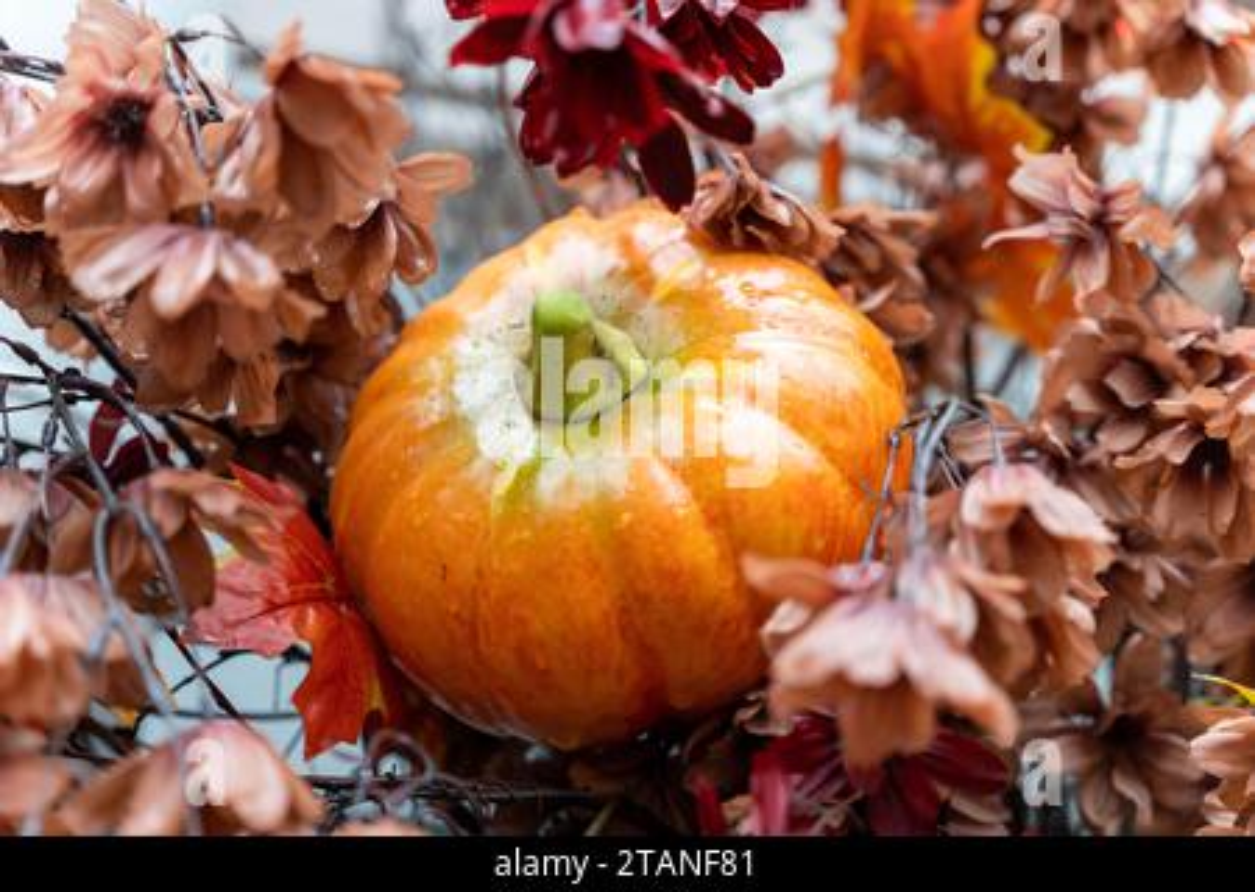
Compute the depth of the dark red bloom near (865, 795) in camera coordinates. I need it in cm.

78.0

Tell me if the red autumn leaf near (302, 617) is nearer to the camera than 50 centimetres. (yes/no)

No.

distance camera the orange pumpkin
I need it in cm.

86.9

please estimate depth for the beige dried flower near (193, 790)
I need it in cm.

71.9

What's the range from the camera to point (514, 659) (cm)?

87.8

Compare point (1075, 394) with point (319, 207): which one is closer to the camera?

point (319, 207)

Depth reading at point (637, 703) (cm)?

89.7

